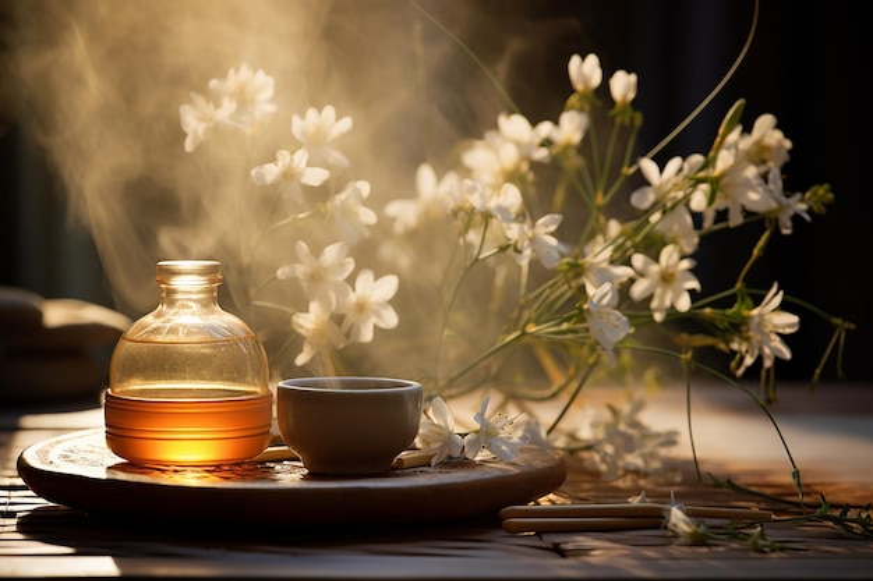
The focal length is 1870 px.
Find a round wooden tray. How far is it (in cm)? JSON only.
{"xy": [278, 488], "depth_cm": 88.0}
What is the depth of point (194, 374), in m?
0.95
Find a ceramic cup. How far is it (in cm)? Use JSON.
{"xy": [347, 421], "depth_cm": 92.1}
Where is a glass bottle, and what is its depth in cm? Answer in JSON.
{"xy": [188, 378], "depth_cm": 95.1}
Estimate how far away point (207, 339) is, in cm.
95.7
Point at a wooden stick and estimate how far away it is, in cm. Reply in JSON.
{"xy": [626, 512], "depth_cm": 93.5}
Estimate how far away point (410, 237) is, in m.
1.29
